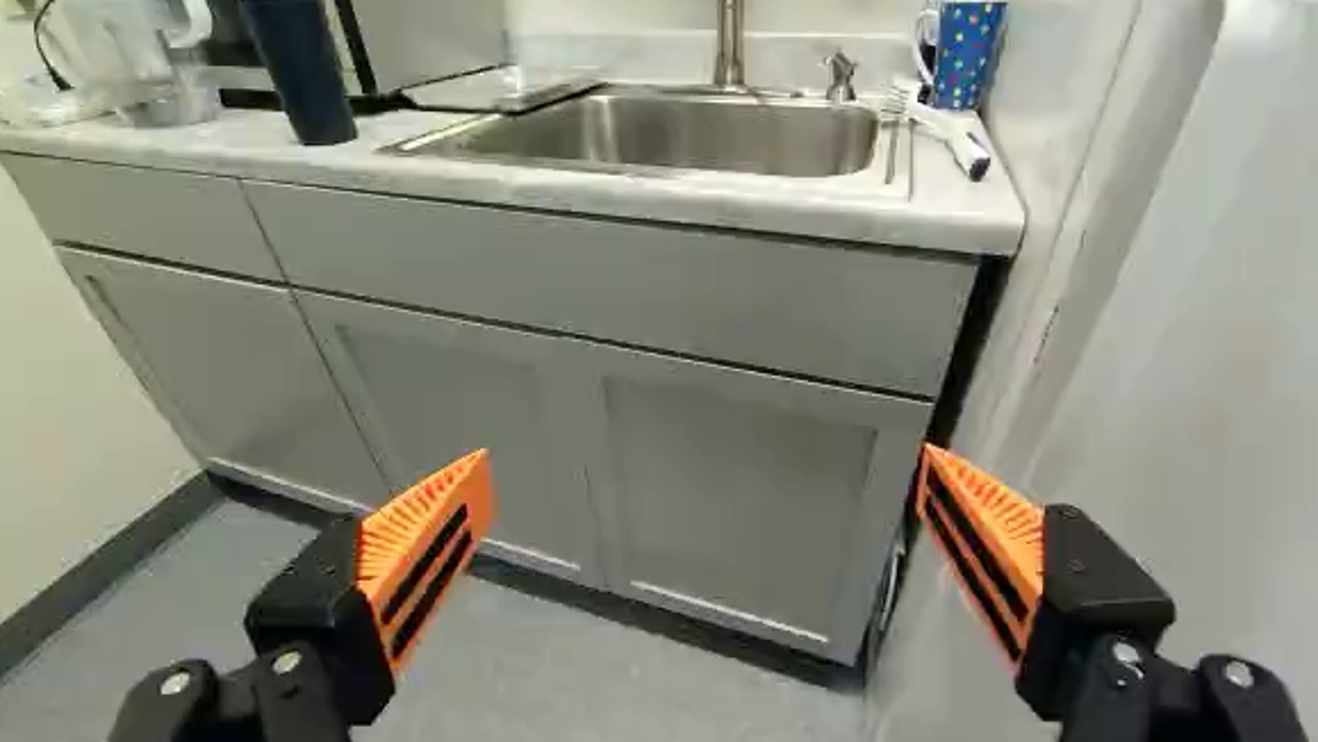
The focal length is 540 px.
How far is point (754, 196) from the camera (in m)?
0.518
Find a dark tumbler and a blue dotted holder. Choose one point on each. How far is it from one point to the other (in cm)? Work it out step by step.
Dark tumbler: pixel (283, 23), depth ≈ 59.6 cm
Blue dotted holder: pixel (970, 23), depth ≈ 73.5 cm
Gap across the image ≈ 84.0 cm
Depth gap = 73.5 − 59.6 = 13.9 cm
Straight-line distance = √(gap across the image² + depth gap²) = √(84.0² + 13.9²) = 85.1 cm
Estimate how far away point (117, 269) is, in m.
0.897
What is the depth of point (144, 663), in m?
0.906
